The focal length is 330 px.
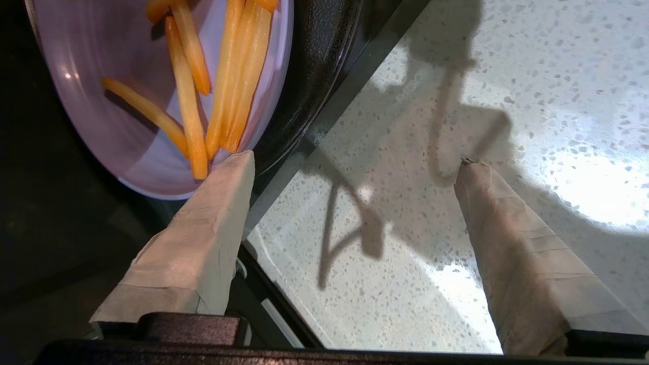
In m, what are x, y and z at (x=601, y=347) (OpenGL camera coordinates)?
(0.055, -0.032, -0.064)

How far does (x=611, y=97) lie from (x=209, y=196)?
17.8 centimetres

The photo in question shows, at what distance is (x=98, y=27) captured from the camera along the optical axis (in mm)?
208

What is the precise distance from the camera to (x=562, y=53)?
151 mm

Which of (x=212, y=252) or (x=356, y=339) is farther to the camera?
(x=356, y=339)

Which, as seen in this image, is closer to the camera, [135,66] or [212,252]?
[212,252]

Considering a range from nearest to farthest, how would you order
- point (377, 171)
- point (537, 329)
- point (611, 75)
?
point (537, 329) < point (611, 75) < point (377, 171)

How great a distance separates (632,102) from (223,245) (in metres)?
0.182

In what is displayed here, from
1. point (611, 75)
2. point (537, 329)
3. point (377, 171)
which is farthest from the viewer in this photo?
point (377, 171)

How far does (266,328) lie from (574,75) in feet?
0.872

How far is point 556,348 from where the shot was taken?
70 millimetres

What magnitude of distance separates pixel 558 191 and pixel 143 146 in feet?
0.818

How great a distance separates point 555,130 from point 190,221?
0.557 feet

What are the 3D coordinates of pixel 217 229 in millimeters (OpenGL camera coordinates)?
(-29, -12, -86)

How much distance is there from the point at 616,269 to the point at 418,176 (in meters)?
0.107

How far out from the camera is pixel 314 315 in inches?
10.14

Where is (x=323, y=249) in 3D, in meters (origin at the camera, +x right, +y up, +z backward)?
(-0.002, -0.049, -0.242)

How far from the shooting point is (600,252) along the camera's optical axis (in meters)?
0.162

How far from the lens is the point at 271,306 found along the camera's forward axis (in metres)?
0.274

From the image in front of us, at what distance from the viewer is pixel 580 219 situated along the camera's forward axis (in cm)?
16.3

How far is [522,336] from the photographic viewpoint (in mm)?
82

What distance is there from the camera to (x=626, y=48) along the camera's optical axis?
141 mm
